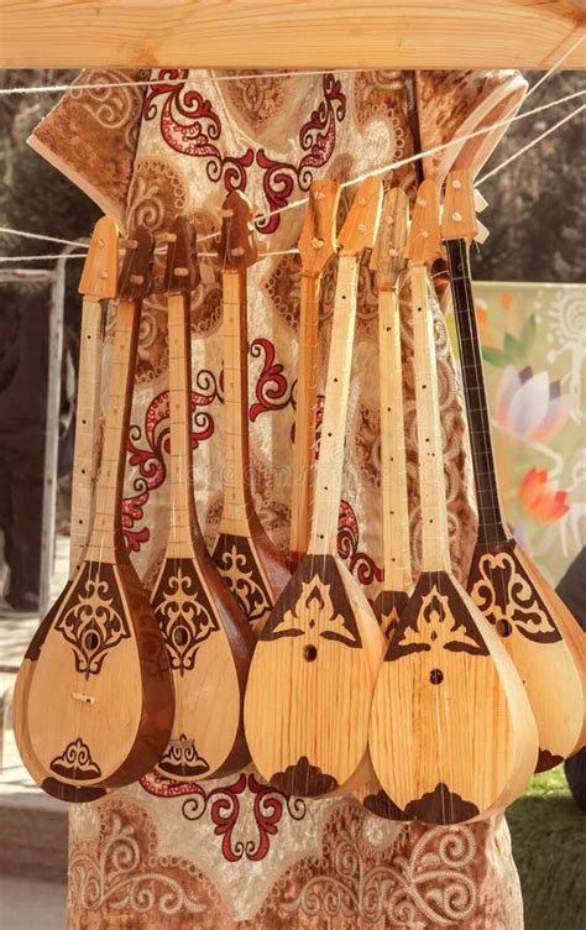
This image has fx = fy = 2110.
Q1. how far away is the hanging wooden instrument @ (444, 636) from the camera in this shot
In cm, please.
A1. 282.8 cm.

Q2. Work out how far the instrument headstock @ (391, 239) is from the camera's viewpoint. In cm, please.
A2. 295.1 cm.

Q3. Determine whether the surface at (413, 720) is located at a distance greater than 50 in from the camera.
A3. Yes.

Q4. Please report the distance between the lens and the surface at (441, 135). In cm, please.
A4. 311.2 cm.

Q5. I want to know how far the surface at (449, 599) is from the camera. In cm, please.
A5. 284.3 cm.

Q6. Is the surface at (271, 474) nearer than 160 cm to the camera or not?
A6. No.

